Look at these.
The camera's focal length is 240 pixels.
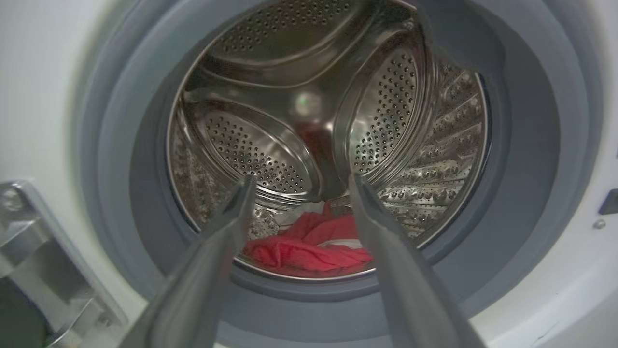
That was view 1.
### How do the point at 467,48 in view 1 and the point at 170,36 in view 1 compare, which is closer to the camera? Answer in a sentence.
Looking at the point at 467,48 in view 1 and the point at 170,36 in view 1, what sits nearer the lens is the point at 170,36 in view 1.

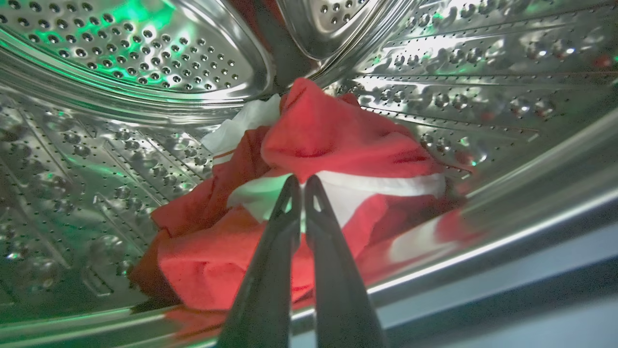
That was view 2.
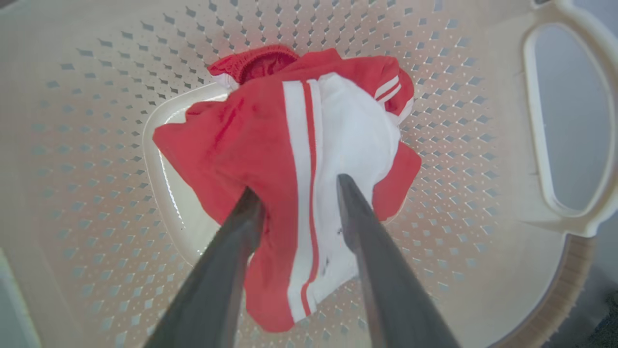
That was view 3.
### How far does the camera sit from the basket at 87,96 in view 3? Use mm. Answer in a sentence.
In camera coordinates, the basket at 87,96 in view 3 has a depth of 144 millimeters.

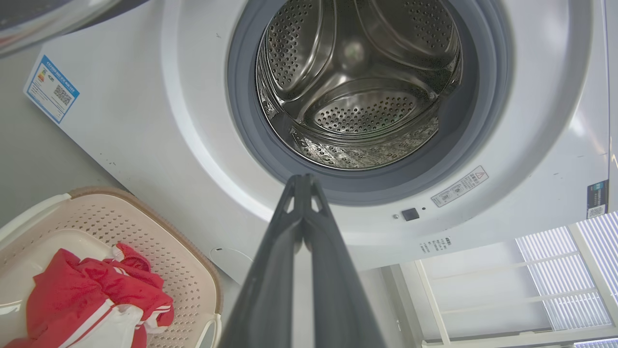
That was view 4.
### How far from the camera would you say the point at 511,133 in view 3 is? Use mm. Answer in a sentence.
The point at 511,133 in view 3 sits 149 millimeters from the camera.

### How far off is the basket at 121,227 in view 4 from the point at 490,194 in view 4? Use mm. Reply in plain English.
Straight-line distance, the point at 490,194 in view 4 to the basket at 121,227 in view 4: 576 millimeters.

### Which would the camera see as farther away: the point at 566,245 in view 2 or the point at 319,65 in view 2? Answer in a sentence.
Comparing how far the point at 566,245 in view 2 and the point at 319,65 in view 2 are from the camera, the farther is the point at 319,65 in view 2.

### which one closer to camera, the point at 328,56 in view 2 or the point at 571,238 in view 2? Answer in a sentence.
When the point at 328,56 in view 2 and the point at 571,238 in view 2 are compared by distance to the camera, the closer is the point at 571,238 in view 2.

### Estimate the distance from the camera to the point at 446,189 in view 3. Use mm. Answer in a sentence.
The distance from the camera to the point at 446,189 in view 3 is 213 millimeters.

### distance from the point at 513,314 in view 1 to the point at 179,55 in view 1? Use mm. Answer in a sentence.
The point at 179,55 in view 1 lies at a distance from the point at 513,314 in view 1 of about 335 millimeters.

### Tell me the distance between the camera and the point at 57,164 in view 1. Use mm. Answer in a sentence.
Relative to the camera, the point at 57,164 in view 1 sits at a depth of 133 millimeters.

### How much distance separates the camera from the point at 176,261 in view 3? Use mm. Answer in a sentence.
From the lens, the point at 176,261 in view 3 is about 210 millimeters away.

